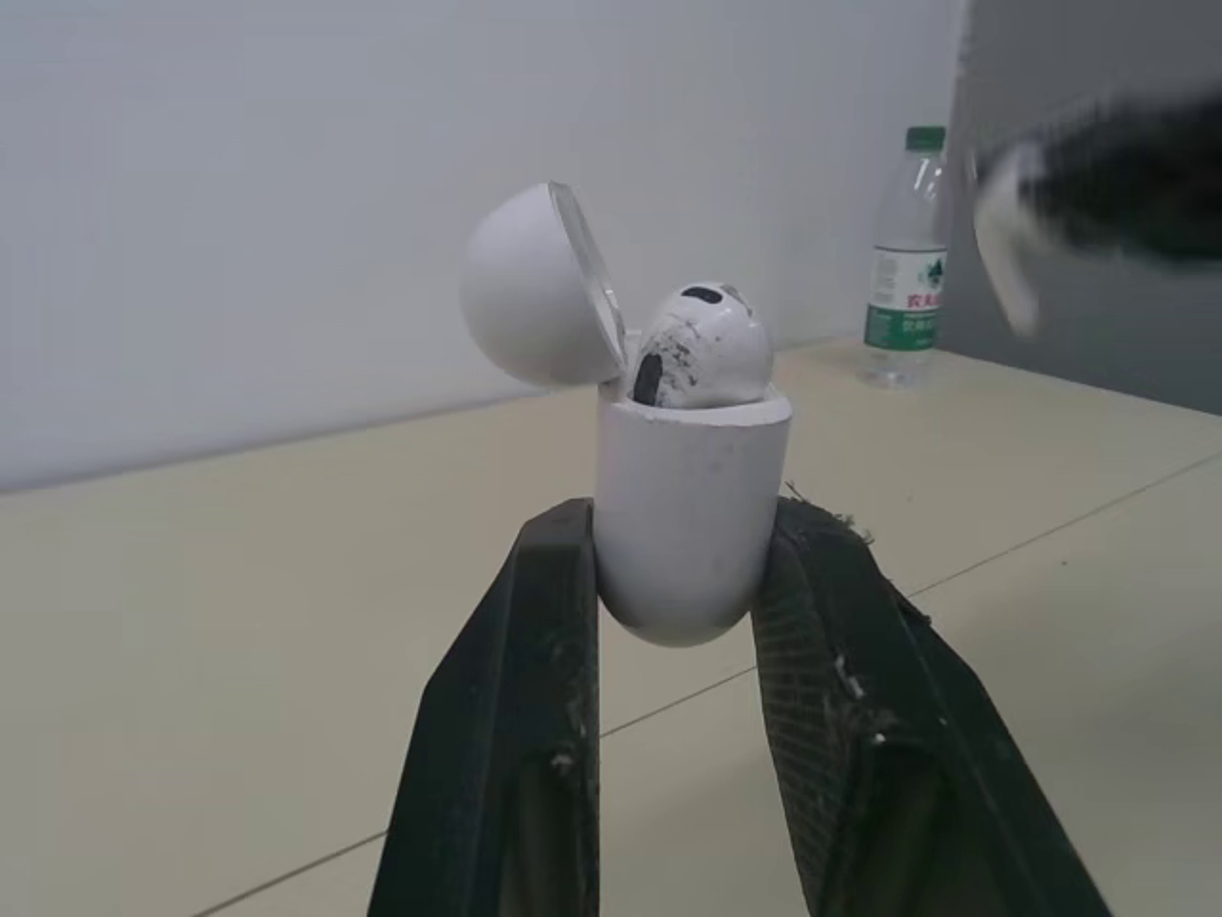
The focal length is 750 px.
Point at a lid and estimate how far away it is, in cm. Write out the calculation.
Position in the image: (539, 285)
Opposite edges: (506, 204), (566, 385)
Size in the image = √((566 − 506)² + (385 − 204)²) = 191 px
Real size ≈ 1.9 cm
Depth = focal length × real size / size in the image = 750 × 1.9 / 191 = 7.5 cm
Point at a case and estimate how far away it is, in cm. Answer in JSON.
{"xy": [686, 507], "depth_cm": 7.7}
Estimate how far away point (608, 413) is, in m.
0.080
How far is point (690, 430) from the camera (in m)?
0.074
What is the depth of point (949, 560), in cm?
39.7
